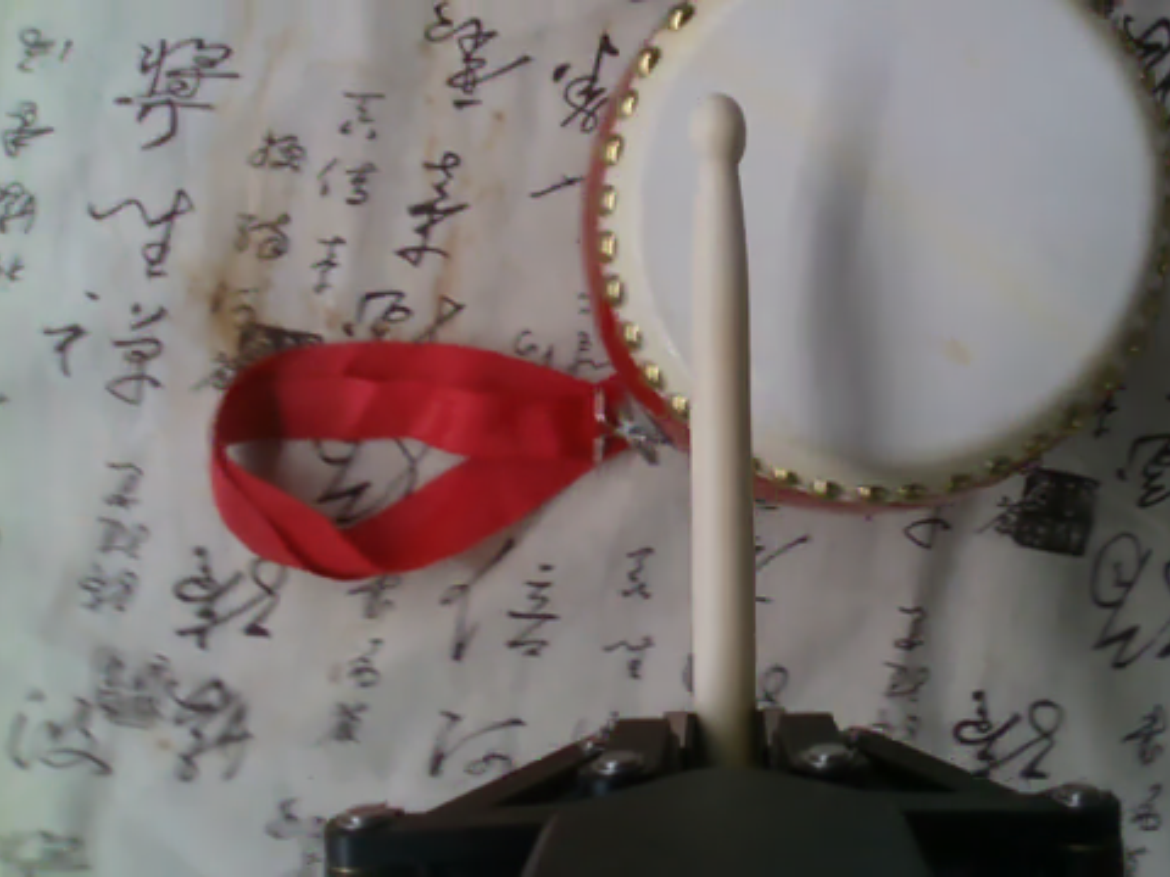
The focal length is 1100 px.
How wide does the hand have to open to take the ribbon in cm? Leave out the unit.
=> 8.2
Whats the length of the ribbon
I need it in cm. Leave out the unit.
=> 13.7
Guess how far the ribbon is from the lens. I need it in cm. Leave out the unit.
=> 40.0
